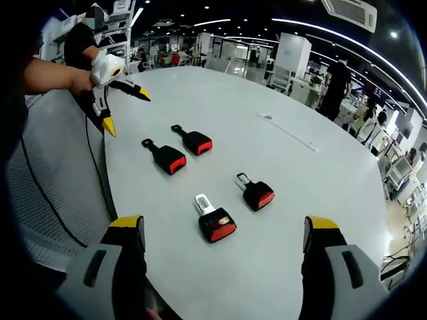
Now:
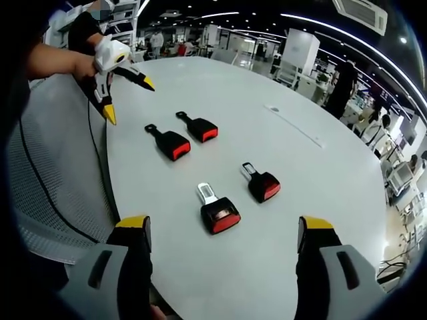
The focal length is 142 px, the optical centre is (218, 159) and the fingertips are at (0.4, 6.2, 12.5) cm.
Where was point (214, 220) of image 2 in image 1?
[211, 229]
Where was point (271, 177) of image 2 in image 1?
[265, 186]
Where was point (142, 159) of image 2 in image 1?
[141, 174]
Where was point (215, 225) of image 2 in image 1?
[213, 234]
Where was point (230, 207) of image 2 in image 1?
[226, 216]
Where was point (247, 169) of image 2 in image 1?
[242, 179]
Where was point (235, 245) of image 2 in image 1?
[233, 252]
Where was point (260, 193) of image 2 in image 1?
[254, 201]
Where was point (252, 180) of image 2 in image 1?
[247, 189]
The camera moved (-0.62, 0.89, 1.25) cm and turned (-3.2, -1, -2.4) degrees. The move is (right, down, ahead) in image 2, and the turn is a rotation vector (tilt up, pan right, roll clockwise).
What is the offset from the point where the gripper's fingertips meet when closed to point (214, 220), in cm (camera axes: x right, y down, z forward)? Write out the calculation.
Match in image 1: (211, 229)
Lens distortion: small
Without the rotation = (211, 229) rotated by (3.2, 1, 2.4) degrees = (211, 219)
Shift in x = 211 - 214 = -3 px, too small to triangulate
Estimated depth ≈ 19.9 cm
Right of the camera ≈ -0.6 cm
Down from the camera ≈ 9.1 cm
Offset = (right, down, depth) - fingertips = (-0.6, 9.1, 19.9) - (0.4, 6.2, 12.5) = (-1.0, 2.9, 7.4) cm
Would the fingertips close on that exact spot? no
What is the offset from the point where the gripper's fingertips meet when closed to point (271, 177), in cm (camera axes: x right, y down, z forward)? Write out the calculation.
Match in image 1: (265, 186)
Lens distortion: small
Without the rotation = (265, 186) rotated by (3.2, 1, 2.4) degrees = (266, 180)
Shift in x = 266 - 271 = -5 px, too small to triangulate
Estimated depth ≈ 27.1 cm
Right of the camera ≈ 10.7 cm
Down from the camera ≈ 3.7 cm
Offset = (right, down, depth) - fingertips = (10.7, 3.7, 27.1) - (0.4, 6.2, 12.5) = (10.3, -2.5, 14.6) cm
Would the fingertips close on that exact spot? no
